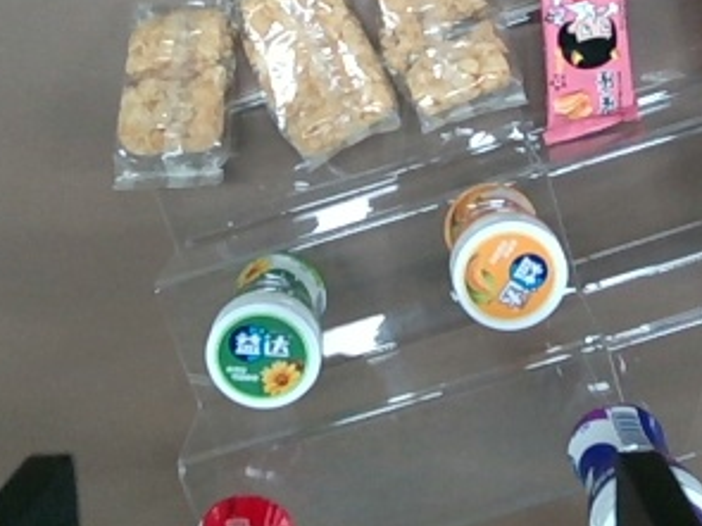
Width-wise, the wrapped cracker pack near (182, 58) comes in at 0.063 m.
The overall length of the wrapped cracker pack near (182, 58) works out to 0.110 m.
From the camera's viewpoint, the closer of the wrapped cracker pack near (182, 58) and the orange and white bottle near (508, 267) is the orange and white bottle.
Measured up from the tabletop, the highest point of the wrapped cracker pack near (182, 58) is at 0.058 m.
